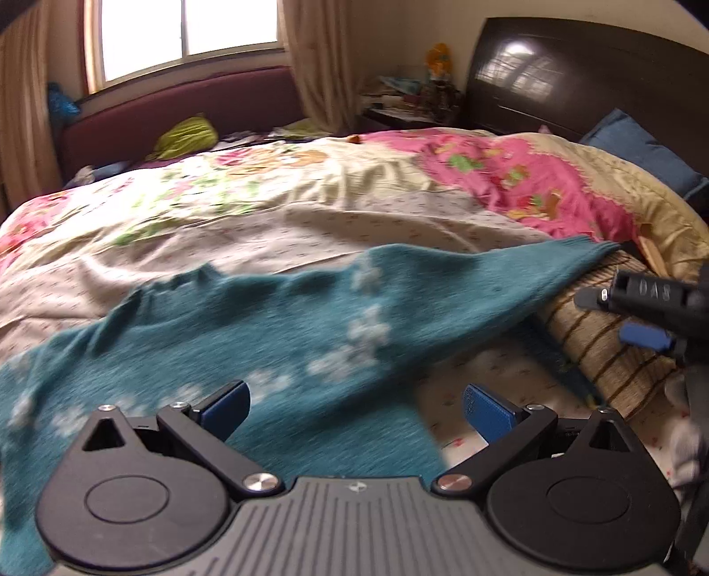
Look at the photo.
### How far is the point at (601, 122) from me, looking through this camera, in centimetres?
about 59.1 centimetres

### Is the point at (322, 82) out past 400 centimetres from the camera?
nope

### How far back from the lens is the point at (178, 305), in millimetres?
about 346 millimetres

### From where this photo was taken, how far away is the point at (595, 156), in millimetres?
about 565 millimetres

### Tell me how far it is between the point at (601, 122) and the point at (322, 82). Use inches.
about 58.7 inches

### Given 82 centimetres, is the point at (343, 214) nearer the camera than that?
yep

